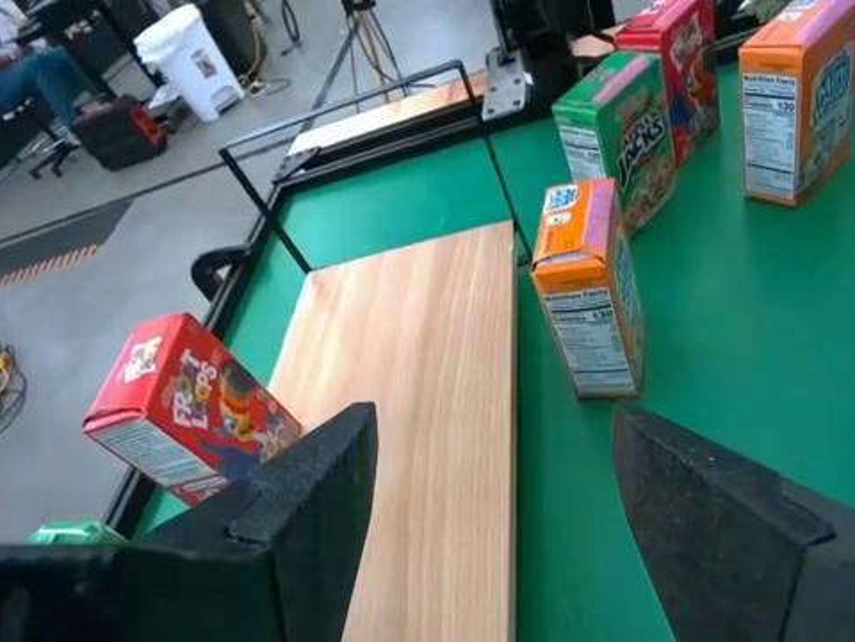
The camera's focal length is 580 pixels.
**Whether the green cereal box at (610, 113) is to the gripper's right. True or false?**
true

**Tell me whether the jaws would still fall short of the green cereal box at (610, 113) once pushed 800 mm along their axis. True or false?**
false

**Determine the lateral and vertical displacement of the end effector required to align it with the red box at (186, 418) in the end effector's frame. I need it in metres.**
It's 0.146 m to the left and 0.093 m down.

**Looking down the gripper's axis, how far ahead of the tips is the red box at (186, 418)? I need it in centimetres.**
17.1 cm from the fingertips.

